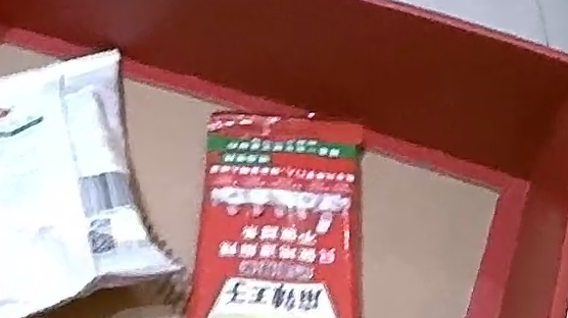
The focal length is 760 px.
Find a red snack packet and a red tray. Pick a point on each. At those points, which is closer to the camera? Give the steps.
Red snack packet: pixel (280, 280), depth ≈ 25.8 cm
Red tray: pixel (562, 240), depth ≈ 20.0 cm
Depths: 20.0 < 25.8
Closer: red tray
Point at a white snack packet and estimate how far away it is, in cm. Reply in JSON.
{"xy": [55, 187], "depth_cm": 26.3}
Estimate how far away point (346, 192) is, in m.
0.28
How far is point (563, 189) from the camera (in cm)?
22.4
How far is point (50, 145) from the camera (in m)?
0.28
